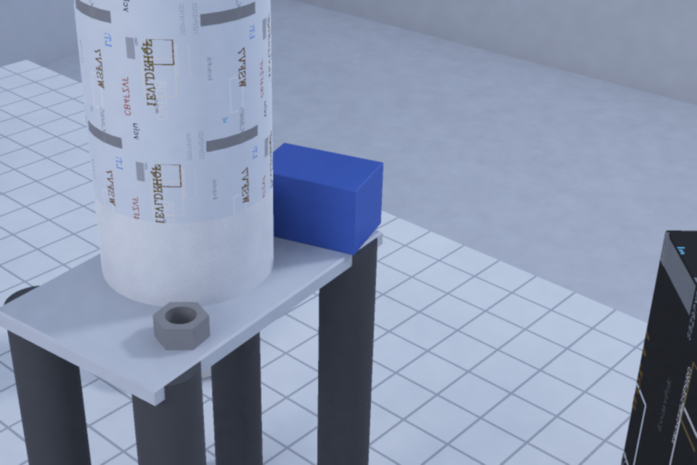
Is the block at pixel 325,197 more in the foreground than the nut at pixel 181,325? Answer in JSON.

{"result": false}

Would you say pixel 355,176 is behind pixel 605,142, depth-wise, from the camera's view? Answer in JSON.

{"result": false}

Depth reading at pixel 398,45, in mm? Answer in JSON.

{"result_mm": 3610}

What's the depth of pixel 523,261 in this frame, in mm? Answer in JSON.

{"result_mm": 2359}

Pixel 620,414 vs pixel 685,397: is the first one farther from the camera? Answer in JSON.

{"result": true}

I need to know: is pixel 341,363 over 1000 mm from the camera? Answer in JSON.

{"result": false}

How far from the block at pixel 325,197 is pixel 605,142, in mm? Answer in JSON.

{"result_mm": 2580}

